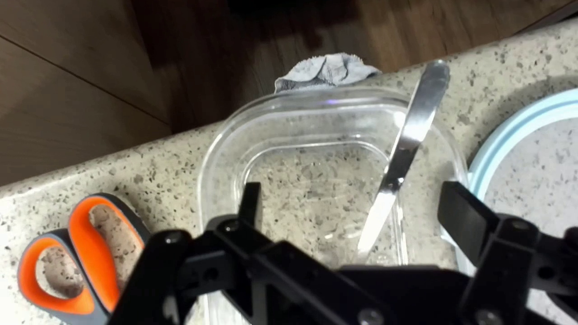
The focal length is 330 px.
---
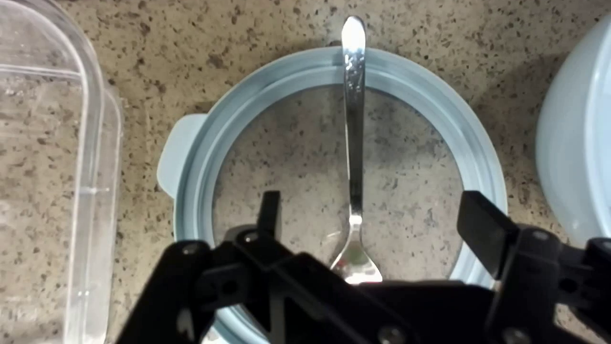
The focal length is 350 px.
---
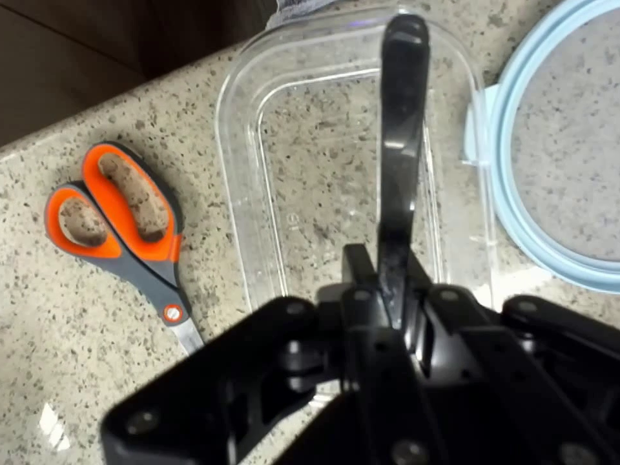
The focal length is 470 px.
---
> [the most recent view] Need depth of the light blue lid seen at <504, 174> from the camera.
28.2 centimetres
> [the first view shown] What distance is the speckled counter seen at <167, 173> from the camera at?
20.6 centimetres
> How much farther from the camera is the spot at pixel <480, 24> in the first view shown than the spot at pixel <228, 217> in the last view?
84.8 centimetres
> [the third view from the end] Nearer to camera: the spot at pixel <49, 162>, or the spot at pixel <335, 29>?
the spot at pixel <49, 162>
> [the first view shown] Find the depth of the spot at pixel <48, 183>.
20.1 centimetres
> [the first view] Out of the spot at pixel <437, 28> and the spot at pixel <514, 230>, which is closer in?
the spot at pixel <514, 230>
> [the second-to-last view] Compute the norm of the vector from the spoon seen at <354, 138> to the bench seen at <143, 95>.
12.0 centimetres
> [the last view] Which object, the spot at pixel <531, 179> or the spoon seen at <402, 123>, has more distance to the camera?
the spot at pixel <531, 179>
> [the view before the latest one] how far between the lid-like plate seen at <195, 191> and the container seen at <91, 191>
5.5 centimetres
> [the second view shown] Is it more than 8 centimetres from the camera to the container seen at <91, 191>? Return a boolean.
true
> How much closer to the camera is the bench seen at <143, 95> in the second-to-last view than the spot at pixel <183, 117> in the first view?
84.4 centimetres
